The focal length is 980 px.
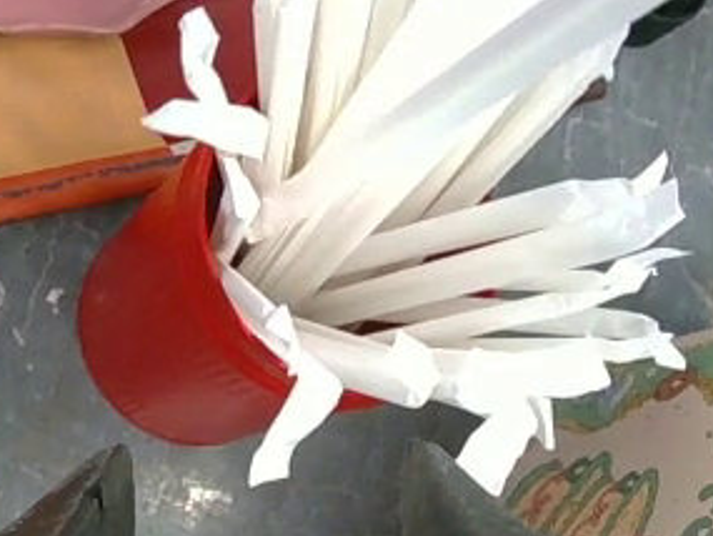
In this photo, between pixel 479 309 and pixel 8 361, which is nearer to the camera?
pixel 479 309

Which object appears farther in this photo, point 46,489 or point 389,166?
point 46,489

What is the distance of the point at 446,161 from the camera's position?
1.029ft

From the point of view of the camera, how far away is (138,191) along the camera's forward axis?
422mm

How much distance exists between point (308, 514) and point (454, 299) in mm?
170

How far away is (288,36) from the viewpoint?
25.6cm

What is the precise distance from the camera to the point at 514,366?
0.784 feet

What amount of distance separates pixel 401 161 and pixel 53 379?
0.185 m

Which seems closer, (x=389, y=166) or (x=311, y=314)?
(x=389, y=166)

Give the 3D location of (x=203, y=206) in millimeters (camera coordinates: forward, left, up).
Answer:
(283, 44, 17)

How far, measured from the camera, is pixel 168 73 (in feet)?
1.478

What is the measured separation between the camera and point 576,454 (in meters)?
0.411

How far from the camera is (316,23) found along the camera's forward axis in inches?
10.61

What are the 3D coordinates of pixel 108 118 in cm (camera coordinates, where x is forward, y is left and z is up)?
(43.1, 11.0, 6.5)

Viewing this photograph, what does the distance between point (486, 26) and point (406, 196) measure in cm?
5.9

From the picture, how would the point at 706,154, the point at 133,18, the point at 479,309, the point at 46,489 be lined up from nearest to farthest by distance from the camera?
the point at 479,309
the point at 46,489
the point at 133,18
the point at 706,154

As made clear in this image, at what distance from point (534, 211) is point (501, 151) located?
26 mm

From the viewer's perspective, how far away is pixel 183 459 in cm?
41.1

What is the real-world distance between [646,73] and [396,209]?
337mm

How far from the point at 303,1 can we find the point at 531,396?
0.374ft

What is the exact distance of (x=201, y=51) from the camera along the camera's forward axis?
234 mm

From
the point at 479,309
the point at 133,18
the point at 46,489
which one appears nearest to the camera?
the point at 479,309

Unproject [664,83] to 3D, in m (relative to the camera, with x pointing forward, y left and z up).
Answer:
(0.611, -0.183, 0.109)
